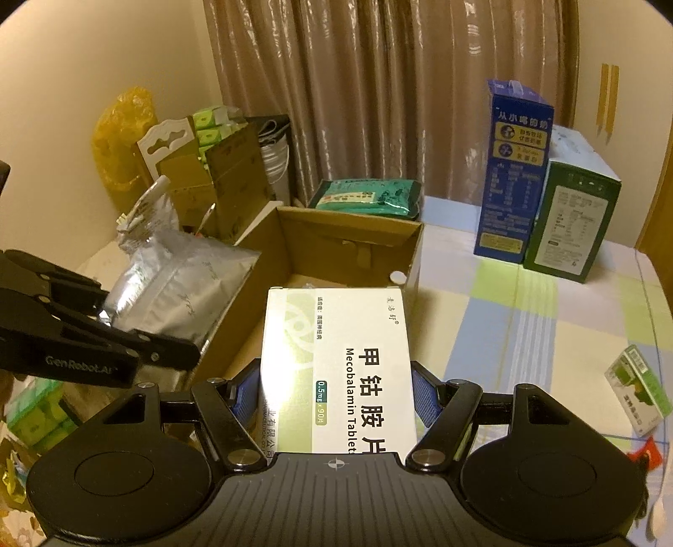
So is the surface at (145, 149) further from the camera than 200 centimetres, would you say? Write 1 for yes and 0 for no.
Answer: 0
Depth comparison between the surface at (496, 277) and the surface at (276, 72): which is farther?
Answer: the surface at (276, 72)
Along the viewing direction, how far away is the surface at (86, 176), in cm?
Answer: approx. 108.0 centimetres
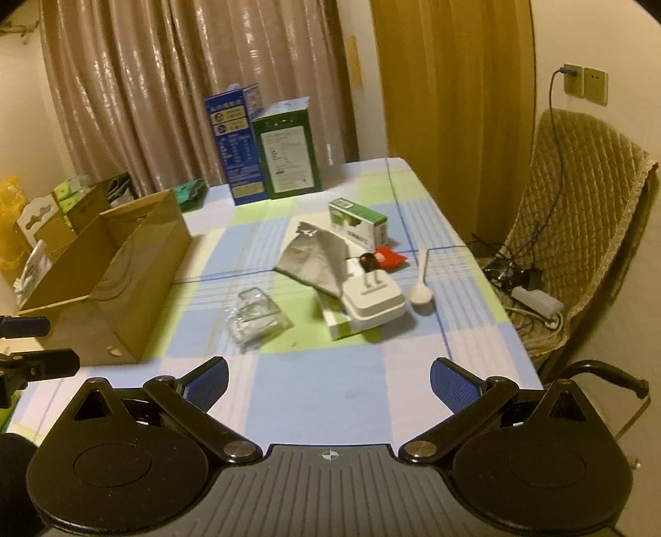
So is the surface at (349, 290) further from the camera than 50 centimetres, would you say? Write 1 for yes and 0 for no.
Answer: 0
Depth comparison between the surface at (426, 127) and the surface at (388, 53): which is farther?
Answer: the surface at (426, 127)
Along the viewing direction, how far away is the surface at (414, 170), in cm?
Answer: approx. 85.2 centimetres
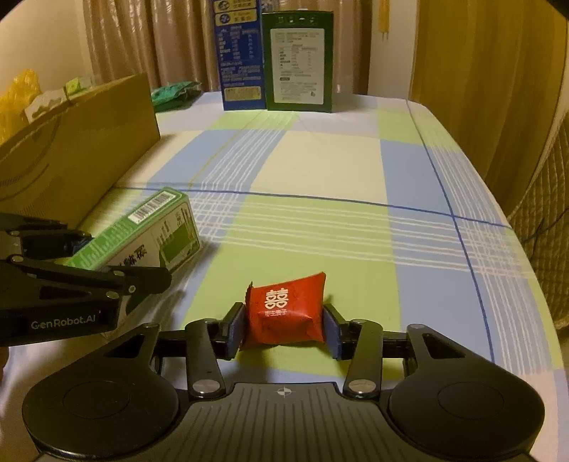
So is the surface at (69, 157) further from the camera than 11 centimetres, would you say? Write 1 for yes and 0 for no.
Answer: 1
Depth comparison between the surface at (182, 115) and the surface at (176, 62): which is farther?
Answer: the surface at (176, 62)
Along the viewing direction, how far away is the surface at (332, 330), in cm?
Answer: approx. 11.1 centimetres
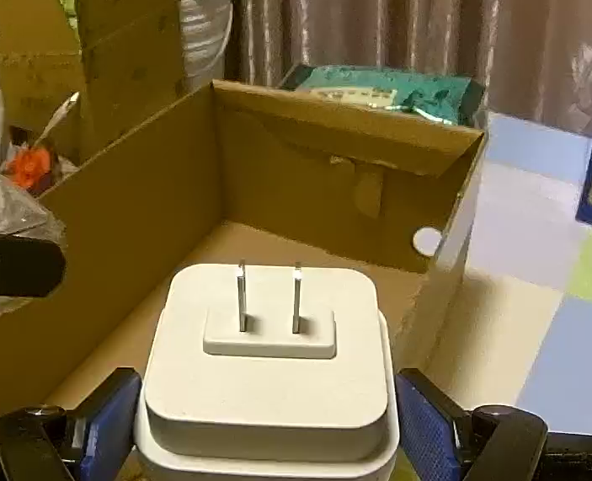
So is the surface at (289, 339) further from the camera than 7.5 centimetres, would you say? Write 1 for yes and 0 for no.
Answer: 1
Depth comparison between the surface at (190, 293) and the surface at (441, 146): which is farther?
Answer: the surface at (441, 146)
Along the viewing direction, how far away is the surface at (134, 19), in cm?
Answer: approx. 123.5 centimetres
